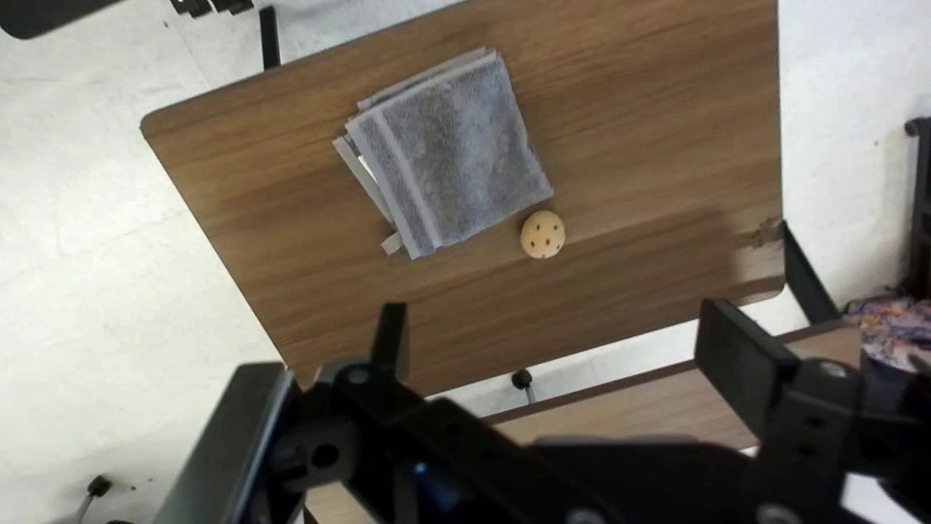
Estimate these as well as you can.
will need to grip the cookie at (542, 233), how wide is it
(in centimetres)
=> Maybe 5.0 centimetres.
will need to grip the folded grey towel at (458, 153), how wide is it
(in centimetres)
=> Maybe 16.4 centimetres.
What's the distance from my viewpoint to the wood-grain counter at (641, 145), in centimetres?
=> Maybe 56.7 centimetres.
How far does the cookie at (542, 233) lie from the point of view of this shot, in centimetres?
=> About 57.9 centimetres.
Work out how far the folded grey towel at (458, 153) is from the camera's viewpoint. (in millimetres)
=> Looks like 547 millimetres.
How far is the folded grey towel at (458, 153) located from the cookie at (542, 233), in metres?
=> Straight line: 0.126 metres.
